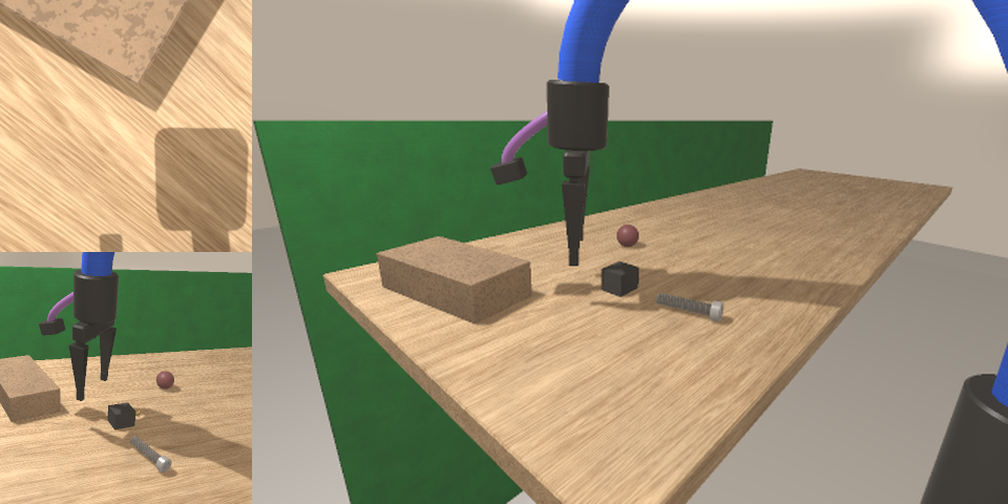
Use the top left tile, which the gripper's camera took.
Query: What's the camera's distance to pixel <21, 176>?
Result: 0.174m or so.
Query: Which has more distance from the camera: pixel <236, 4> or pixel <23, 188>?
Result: It's pixel <23, 188>.
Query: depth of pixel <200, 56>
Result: Looks like 0.151m.
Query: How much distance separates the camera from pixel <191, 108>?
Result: I'd estimate 0.158m.
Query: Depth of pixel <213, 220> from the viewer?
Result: The camera is 0.172m from pixel <213, 220>.
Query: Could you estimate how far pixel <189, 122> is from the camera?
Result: Roughly 0.160m from the viewpoint.
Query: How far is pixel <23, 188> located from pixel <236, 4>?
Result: Estimated: 0.126m.
